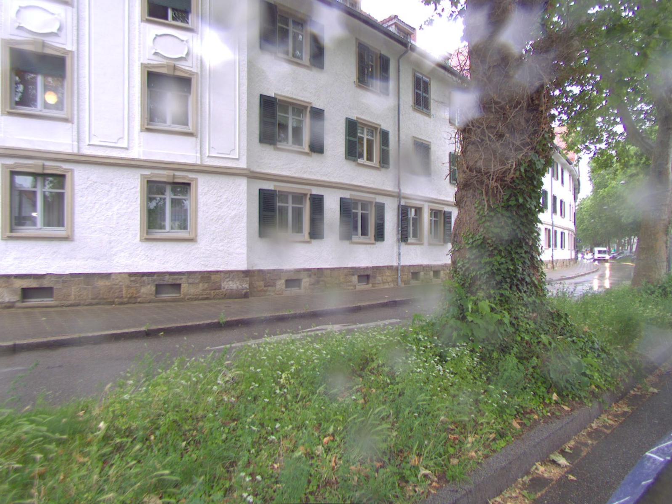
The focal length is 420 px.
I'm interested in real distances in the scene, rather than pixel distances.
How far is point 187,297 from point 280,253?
3.30 m

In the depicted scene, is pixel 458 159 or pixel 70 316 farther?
pixel 70 316

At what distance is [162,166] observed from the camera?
1163cm

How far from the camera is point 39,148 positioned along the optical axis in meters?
10.3

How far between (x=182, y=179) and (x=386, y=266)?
874 centimetres

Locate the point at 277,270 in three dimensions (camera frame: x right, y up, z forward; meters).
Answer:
(-1.91, -0.58, 13.64)

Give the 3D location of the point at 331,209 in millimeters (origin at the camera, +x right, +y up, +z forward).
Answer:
(-165, 1475, 15126)

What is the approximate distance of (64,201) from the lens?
10.7 metres

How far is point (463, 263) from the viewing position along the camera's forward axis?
4.94 metres

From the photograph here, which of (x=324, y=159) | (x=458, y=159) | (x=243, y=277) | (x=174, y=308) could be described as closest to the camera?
(x=458, y=159)

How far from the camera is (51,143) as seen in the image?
1046 centimetres

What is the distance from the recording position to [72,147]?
10.6 m

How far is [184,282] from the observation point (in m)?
11.9

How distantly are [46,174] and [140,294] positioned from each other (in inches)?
150

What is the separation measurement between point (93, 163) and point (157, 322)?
515cm

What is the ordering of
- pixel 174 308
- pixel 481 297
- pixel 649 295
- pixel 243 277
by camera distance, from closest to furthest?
1. pixel 481 297
2. pixel 649 295
3. pixel 174 308
4. pixel 243 277

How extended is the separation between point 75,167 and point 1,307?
3.76 metres

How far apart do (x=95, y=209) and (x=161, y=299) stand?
2.90 m

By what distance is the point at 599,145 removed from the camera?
725 inches

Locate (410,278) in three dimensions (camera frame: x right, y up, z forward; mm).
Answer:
(3247, -1113, 18322)

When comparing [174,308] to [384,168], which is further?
[384,168]

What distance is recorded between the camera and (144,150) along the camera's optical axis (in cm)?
1140

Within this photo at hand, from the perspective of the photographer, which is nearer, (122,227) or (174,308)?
(174,308)
